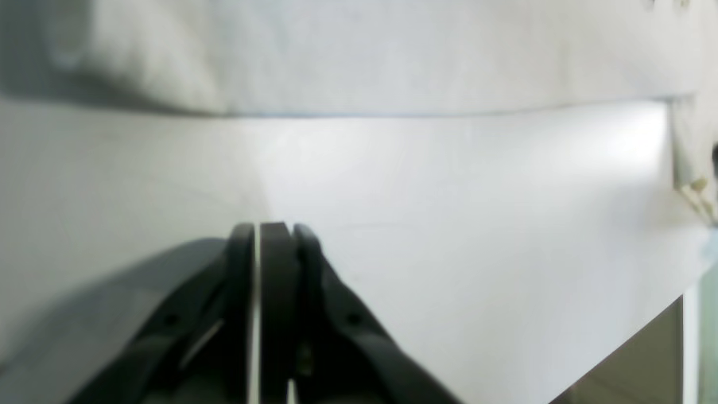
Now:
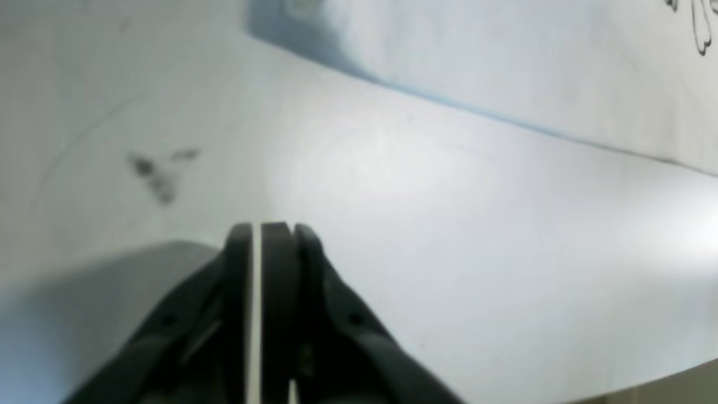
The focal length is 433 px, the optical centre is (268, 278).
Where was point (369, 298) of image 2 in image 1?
out of view
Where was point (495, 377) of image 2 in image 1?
out of view
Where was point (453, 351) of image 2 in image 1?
out of view
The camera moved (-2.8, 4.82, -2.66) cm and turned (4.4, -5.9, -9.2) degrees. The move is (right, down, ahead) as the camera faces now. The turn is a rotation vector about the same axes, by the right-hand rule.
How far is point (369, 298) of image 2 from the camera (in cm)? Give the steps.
Same point in image 1: out of view, so can't triangulate
Estimated depth ≈ 14.6 cm
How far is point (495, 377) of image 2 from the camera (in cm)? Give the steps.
Same point in image 1: out of view, so can't triangulate
Estimated depth ≈ 18.0 cm
